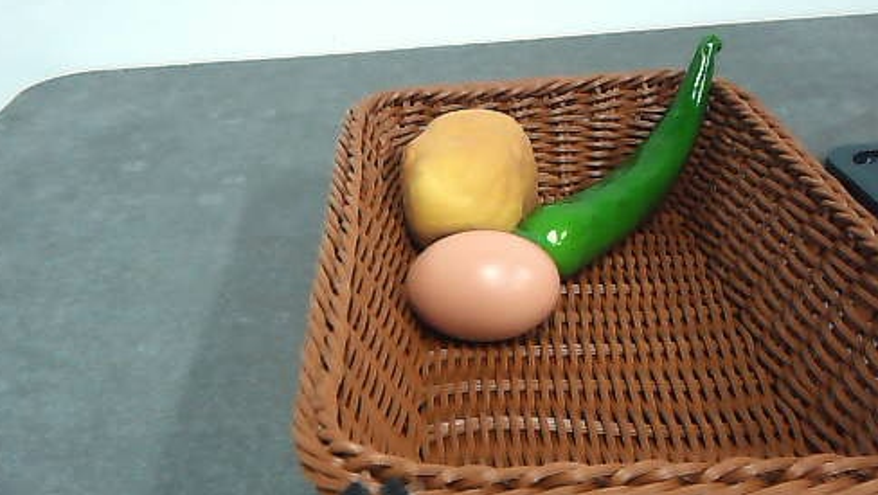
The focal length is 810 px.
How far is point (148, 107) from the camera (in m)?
0.627
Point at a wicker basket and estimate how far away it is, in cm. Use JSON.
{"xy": [380, 418], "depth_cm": 26.1}
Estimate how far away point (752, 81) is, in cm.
58.1
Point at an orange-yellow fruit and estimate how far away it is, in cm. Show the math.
Location: (470, 173)
Endpoints: (401, 184), (535, 162)
Size in the image = sqrt((535 - 401)**2 + (184 - 162)**2) = 136 px
Physical size ~ 6.3 cm
Depth = focal length * physical size / size in the image = 810 * 6.3 / 136 = 37.5 cm
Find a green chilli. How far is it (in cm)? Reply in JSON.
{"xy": [632, 182], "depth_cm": 37.2}
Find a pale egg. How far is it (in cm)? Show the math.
Location: (486, 283)
Endpoints: (405, 286), (560, 286)
Size in the image = 560 - 405 = 155 px
Physical size ~ 5.9 cm
Depth = focal length * physical size / size in the image = 810 * 5.9 / 155 = 30.8 cm
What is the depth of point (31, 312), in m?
0.388
